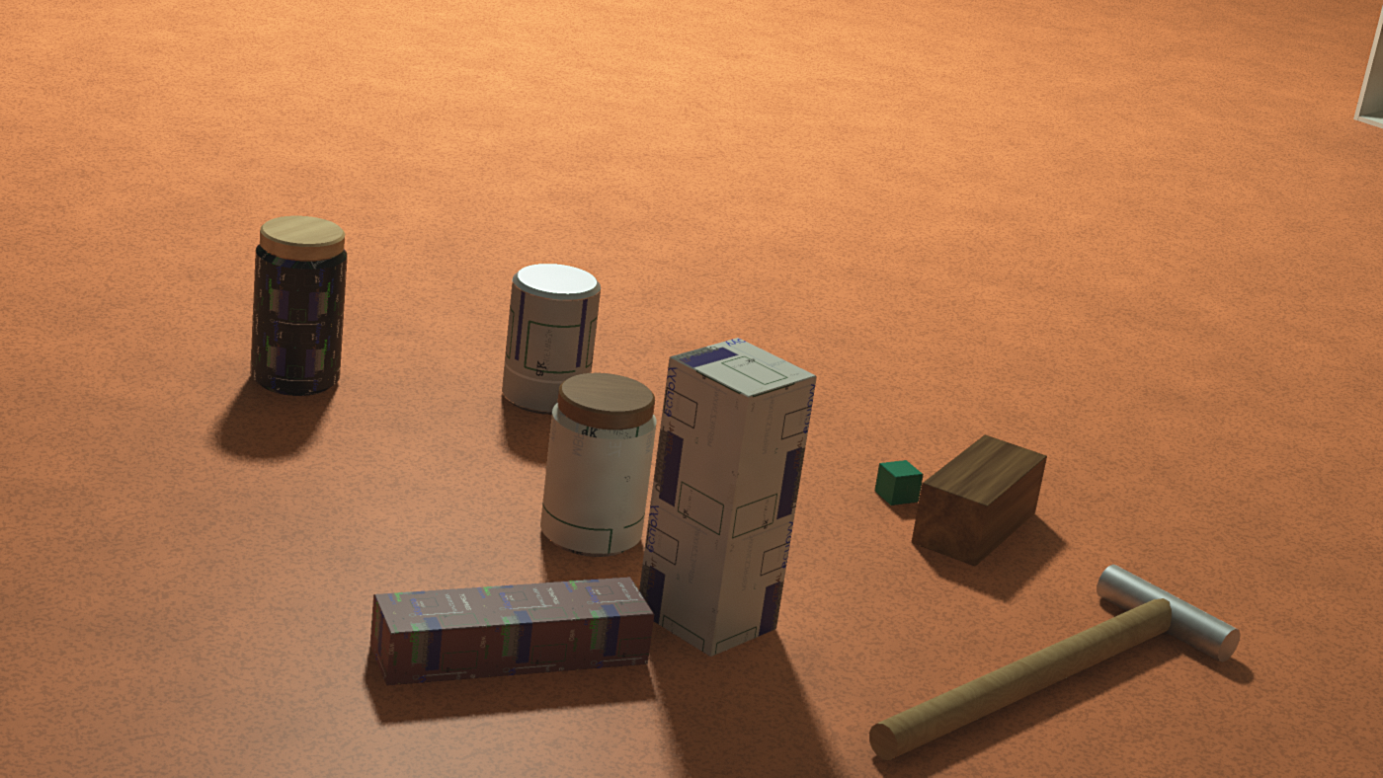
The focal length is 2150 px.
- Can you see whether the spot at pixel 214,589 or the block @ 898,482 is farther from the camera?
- It would be the block @ 898,482.
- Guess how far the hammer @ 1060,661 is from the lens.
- It's 149cm away.
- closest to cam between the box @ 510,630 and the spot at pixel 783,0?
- I'd say the box @ 510,630.
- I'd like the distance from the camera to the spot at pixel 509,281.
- Looks like 207cm.
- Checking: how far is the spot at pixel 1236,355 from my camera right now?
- The depth is 213cm.
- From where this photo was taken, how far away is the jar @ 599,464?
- About 155cm from the camera.
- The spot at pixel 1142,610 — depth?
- About 156cm from the camera.
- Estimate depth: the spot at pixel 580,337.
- Somewhere near 178cm.
